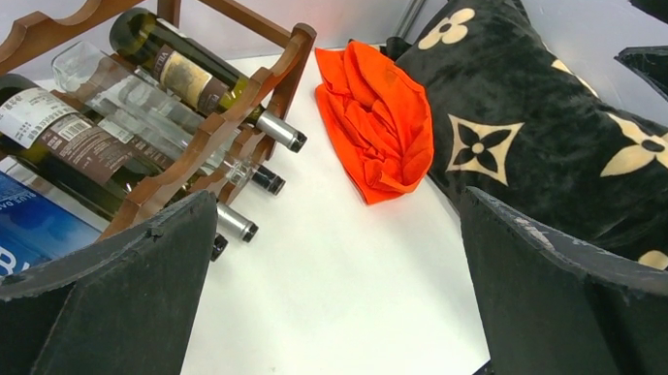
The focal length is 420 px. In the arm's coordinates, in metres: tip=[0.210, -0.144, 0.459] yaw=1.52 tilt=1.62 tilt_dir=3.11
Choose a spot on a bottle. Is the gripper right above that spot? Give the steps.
Bottle: at (11, 110)
Where the gripper would land: below the image
Gap right in the image ≈ -0.252 m
Gap up in the image ≈ 0.210 m
Image right, in the arm's axes = (cos(yaw), sin(yaw)) = (cos(1.52), sin(1.52)) = (0.051, 0.999)
Image up, in the arm's axes = (-sin(yaw), cos(yaw)) = (-0.999, 0.051)
Move = gap right * image right + gap up * image up = -0.252 * (0.051, 0.999) + 0.210 * (-0.999, 0.051) = (-0.223, -0.241) m
New position = tip + move = (0.210, -0.144) + (-0.223, -0.241) = (-0.013, -0.385) m
Distance to move = sqrt((-0.223)^2 + (-0.241)^2) = 0.328 m
Lined up (within 0.02 m)? 0.328 >= 0.02, so no
